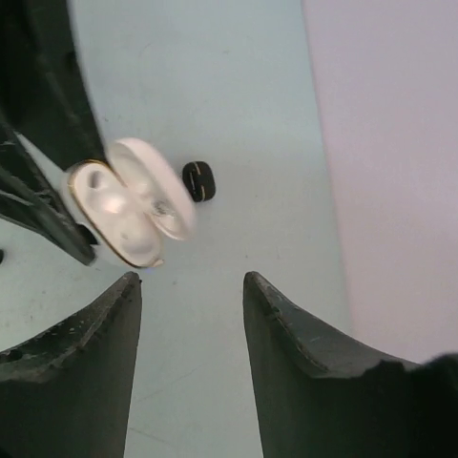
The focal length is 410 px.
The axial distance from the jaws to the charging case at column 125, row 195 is 1.8 inches.
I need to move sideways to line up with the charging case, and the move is 1.1 inches left.
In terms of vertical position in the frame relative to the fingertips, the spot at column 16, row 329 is further down.
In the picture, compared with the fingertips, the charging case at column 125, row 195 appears higher.
